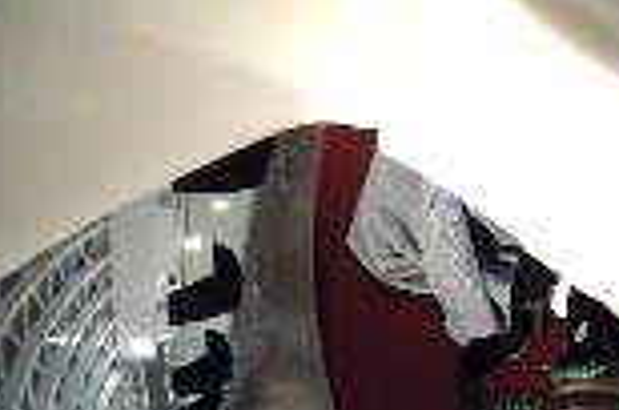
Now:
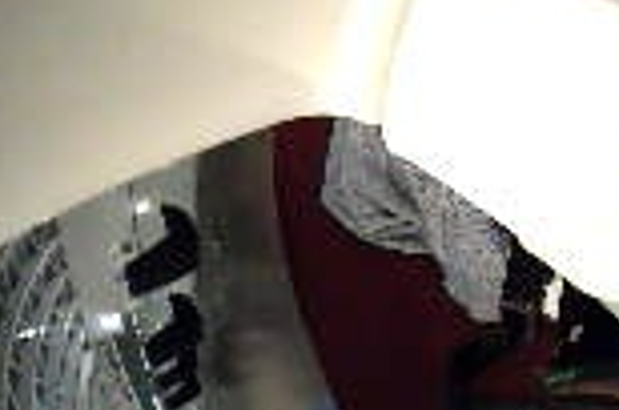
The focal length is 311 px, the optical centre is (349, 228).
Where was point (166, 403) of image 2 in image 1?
out of view
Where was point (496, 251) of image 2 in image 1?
[479, 286]
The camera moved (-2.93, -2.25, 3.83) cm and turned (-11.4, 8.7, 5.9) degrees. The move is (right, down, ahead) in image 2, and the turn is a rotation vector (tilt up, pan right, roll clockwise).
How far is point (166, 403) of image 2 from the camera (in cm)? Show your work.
In image 1: out of view, so can't triangulate
Estimated depth ≈ 425.7 cm
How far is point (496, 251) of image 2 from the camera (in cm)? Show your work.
In image 1: (479, 286)
Lens distortion: too large to triangulate
Estimated depth ≈ 17.2 cm
